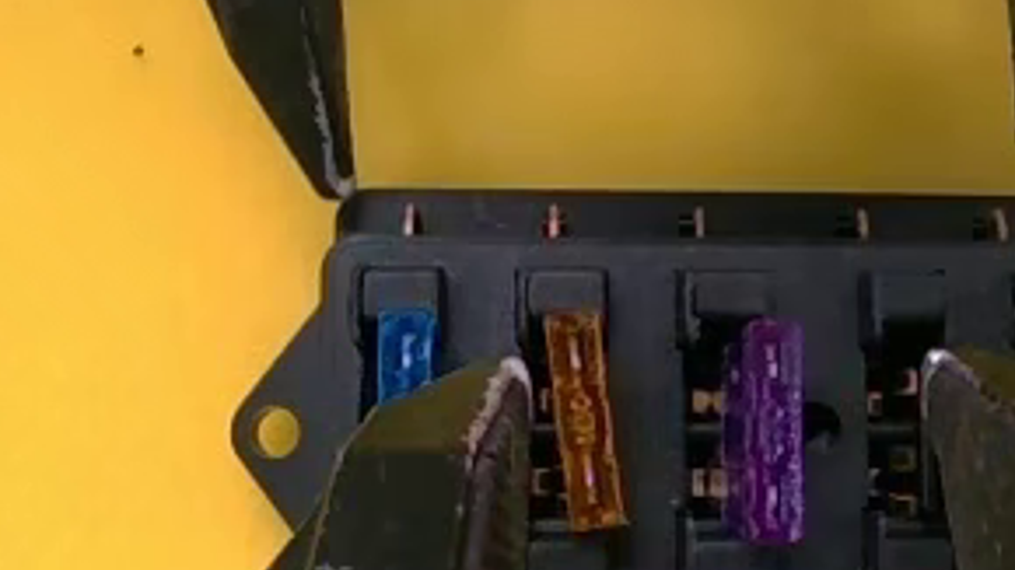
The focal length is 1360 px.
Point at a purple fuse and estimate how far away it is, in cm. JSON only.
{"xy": [768, 354], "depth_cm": 12.8}
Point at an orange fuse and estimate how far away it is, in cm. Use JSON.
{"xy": [575, 330], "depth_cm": 12.8}
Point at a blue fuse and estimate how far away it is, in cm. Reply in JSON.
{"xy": [404, 330], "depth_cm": 13.1}
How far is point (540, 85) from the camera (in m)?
0.160
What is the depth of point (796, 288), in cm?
13.2
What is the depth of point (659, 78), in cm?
16.2
